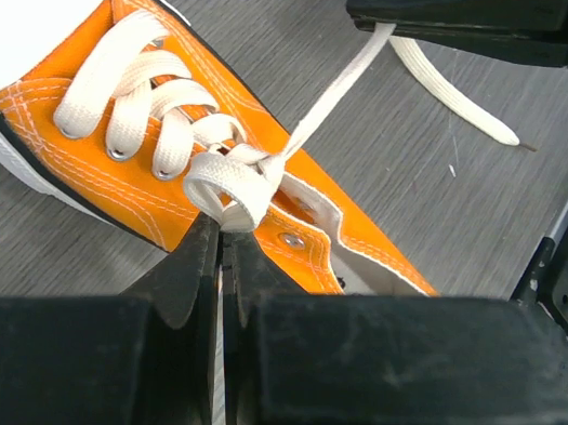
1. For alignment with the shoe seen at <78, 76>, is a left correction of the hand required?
yep
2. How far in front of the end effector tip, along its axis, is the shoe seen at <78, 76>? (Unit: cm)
2.9 cm
